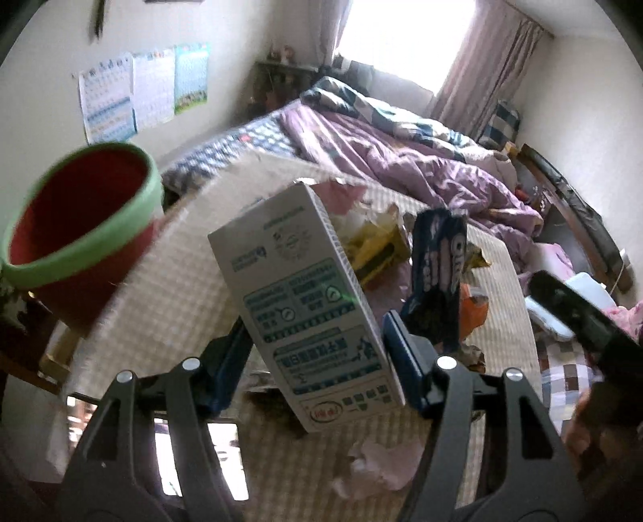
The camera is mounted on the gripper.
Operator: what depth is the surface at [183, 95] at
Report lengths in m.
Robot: 1.39
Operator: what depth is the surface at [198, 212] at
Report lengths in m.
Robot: 0.26
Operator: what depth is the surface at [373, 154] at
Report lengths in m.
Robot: 1.10
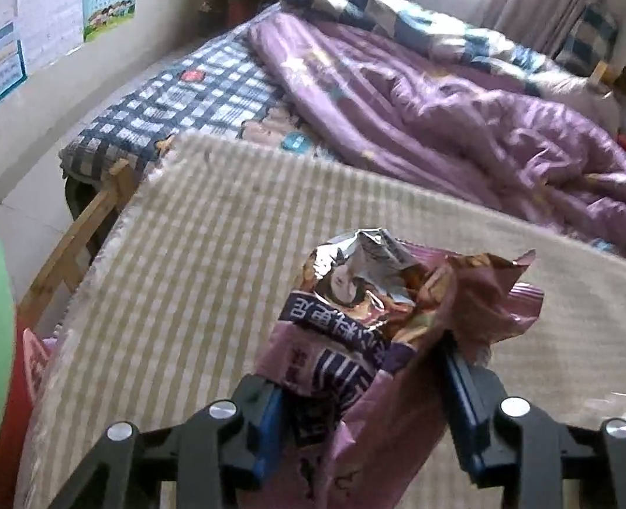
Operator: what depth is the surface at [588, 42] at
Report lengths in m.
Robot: 1.62
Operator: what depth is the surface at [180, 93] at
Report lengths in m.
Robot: 0.87
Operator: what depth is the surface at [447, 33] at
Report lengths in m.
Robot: 1.22
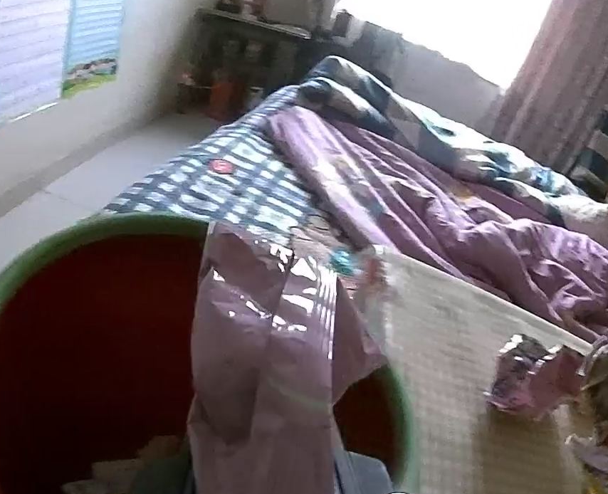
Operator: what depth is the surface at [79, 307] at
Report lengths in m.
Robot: 0.25
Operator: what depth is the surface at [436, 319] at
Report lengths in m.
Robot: 0.39
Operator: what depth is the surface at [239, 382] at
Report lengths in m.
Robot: 0.09
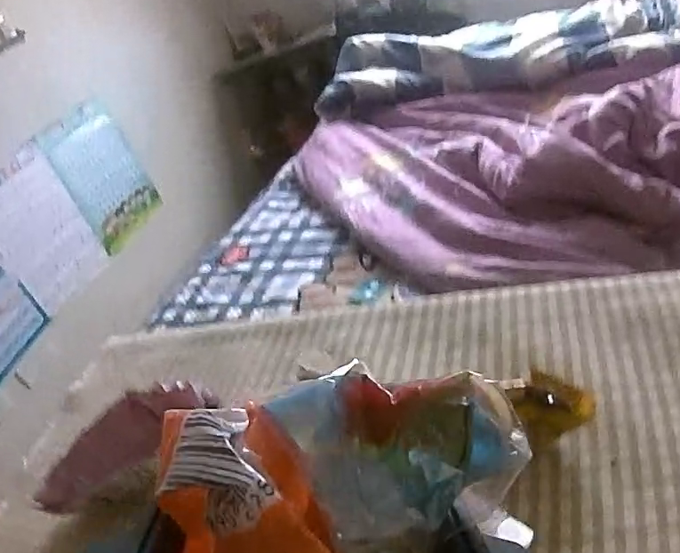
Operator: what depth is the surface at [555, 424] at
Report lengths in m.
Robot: 0.24
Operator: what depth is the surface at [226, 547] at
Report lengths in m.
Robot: 0.09
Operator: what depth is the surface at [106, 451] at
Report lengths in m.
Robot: 0.29
